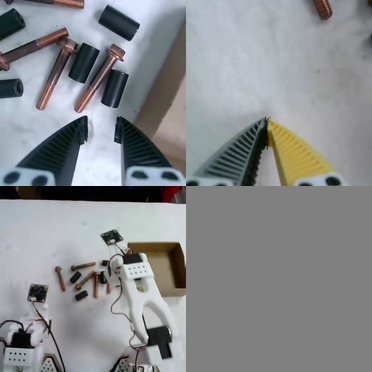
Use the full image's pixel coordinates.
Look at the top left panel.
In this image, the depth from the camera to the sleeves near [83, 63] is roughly 15.6 centimeters.
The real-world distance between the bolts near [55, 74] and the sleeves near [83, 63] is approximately 2.9 centimeters.
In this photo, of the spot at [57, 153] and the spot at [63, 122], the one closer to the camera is the spot at [57, 153].
